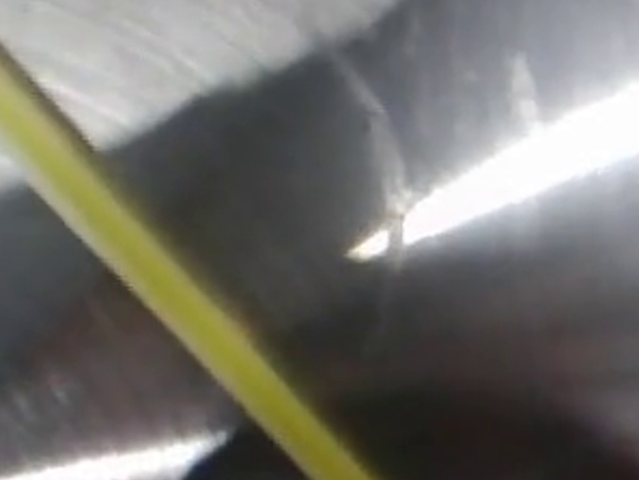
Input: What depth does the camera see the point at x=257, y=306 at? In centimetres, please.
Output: That's 11.4 cm.
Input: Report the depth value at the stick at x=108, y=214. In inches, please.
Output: 4.4 in, roughly.
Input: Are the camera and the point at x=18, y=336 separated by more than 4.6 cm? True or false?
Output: true
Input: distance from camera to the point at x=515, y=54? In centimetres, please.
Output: Roughly 10.9 cm from the viewpoint.
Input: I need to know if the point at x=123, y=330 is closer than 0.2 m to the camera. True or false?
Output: true
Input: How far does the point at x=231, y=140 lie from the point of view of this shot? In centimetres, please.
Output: Somewhere near 11.1 cm.
